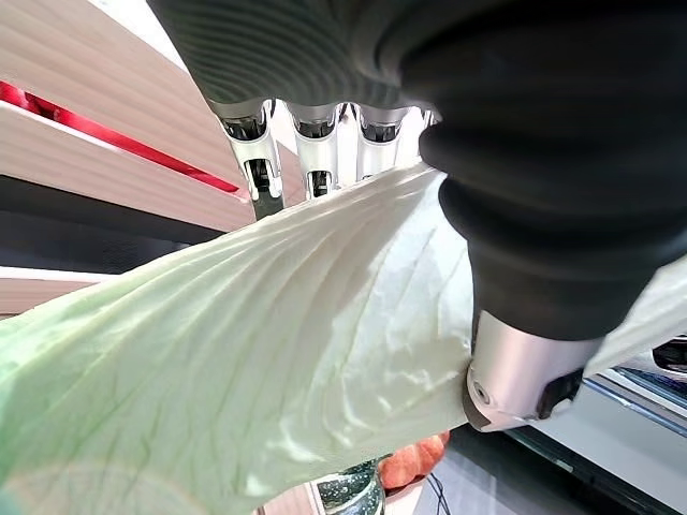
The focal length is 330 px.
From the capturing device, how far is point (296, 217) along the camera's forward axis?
122 mm

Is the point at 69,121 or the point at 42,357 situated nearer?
the point at 42,357

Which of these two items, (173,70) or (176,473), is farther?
(173,70)

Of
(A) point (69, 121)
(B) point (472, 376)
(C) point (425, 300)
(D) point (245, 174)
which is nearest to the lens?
(B) point (472, 376)

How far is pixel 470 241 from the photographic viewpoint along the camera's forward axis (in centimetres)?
6.6

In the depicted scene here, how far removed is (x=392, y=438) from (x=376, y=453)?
12 mm

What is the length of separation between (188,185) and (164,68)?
0.115 metres

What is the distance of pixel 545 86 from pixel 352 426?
10.4 cm

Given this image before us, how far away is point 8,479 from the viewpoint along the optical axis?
3.97 inches

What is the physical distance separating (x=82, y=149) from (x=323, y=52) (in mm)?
280

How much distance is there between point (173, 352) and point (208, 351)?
11 millimetres

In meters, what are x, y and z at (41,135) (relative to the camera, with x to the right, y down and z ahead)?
(-0.214, -0.098, 0.230)

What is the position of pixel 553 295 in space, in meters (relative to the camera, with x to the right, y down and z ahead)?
(0.038, 0.003, 0.063)

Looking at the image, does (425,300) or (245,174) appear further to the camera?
(245,174)

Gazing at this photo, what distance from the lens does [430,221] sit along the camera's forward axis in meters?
0.125

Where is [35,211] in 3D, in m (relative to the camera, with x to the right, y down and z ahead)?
(-0.255, -0.053, 0.271)

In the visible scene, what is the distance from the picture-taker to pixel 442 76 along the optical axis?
0.050m

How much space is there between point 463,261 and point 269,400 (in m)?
0.081

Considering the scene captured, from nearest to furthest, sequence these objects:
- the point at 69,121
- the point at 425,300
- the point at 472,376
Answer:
the point at 472,376, the point at 425,300, the point at 69,121

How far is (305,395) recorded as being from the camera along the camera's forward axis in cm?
11.3

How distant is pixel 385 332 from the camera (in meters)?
0.112

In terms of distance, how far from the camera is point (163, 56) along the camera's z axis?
0.232 meters

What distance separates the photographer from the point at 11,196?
0.824 feet
